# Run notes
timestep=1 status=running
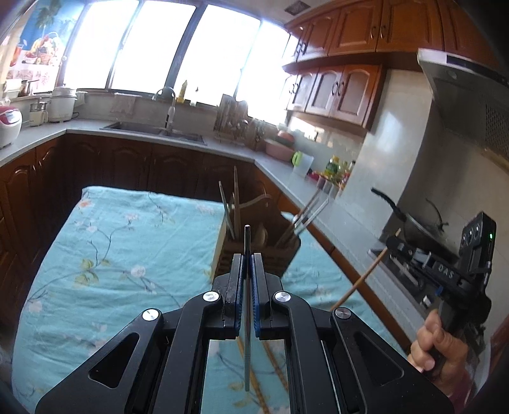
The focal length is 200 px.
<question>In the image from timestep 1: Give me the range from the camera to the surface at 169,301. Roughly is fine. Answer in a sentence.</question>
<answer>The camera sees the surface at 169,301 at a depth of 30 centimeters.</answer>
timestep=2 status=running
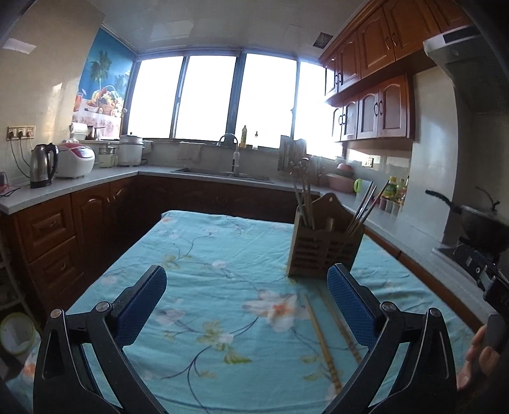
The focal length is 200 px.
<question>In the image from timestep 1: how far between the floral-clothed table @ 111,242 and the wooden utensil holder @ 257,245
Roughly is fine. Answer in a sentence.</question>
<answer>Taking depth into account, the floral-clothed table @ 111,242 and the wooden utensil holder @ 257,245 are 32 centimeters apart.</answer>
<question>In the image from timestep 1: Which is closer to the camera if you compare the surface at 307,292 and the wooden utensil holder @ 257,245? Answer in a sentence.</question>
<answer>From the camera's viewpoint, the closer of the surface at 307,292 and the wooden utensil holder @ 257,245 is the wooden utensil holder @ 257,245.</answer>
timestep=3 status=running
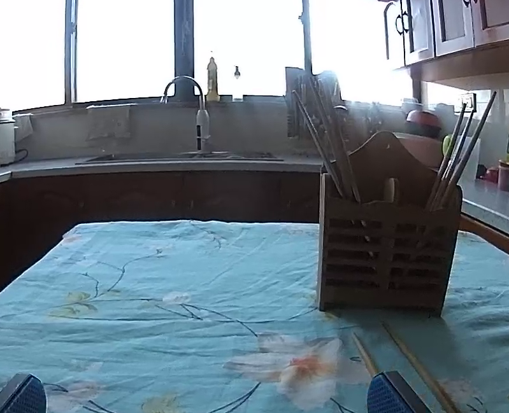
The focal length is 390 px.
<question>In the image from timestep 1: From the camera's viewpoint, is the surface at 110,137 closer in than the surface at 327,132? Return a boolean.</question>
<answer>true</answer>
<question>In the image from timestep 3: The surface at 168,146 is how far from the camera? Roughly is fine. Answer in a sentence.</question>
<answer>Along the camera's viewing axis, the surface at 168,146 is 190 centimeters out.</answer>
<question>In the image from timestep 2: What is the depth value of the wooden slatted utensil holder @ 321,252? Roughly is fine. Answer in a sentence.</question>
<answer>The wooden slatted utensil holder @ 321,252 sits 38 centimeters from the camera.</answer>
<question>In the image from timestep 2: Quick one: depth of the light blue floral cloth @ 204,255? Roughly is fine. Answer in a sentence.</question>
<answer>The light blue floral cloth @ 204,255 has a depth from the camera of 45 centimeters.</answer>
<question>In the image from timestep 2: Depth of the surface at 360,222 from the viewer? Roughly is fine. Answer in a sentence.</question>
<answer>The camera is separated from the surface at 360,222 by 37 centimeters.</answer>
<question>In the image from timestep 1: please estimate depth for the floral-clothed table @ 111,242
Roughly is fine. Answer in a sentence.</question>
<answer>The distance between the lens and the floral-clothed table @ 111,242 is 36 centimeters.</answer>
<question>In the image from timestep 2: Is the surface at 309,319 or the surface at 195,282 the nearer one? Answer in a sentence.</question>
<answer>Of the surface at 309,319 and the surface at 195,282, nearest the camera position is the surface at 309,319.</answer>
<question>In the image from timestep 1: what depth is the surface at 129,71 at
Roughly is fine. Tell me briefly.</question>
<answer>The surface at 129,71 is at a depth of 132 centimeters.</answer>
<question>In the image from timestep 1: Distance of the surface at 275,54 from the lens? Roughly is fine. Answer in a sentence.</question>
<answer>In camera coordinates, the surface at 275,54 has a depth of 161 centimeters.</answer>
